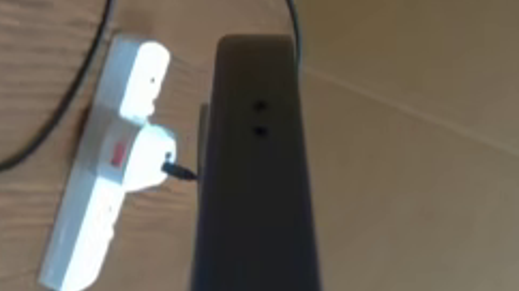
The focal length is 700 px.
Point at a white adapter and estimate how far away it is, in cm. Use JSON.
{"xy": [127, 148], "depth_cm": 49.9}
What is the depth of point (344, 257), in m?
0.90
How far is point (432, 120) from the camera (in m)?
0.87
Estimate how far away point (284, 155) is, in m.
0.10
